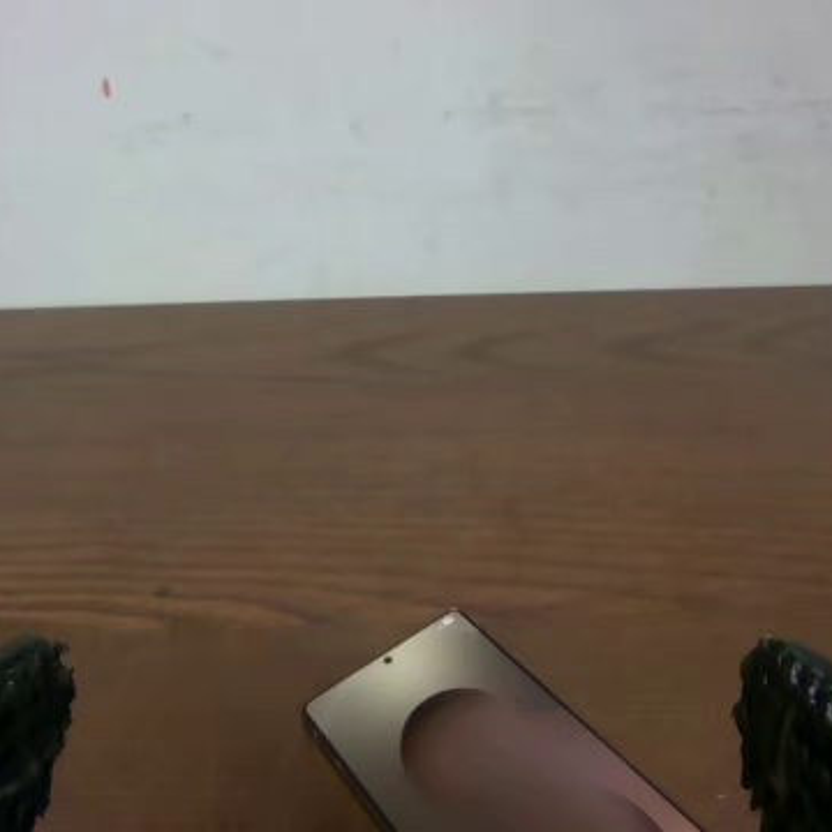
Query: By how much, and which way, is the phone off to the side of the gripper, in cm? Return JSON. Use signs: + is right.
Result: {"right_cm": 1.9}
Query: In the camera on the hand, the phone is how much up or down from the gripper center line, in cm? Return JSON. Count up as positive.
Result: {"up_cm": -14.5}
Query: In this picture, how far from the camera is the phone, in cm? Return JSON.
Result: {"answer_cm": 25.8}
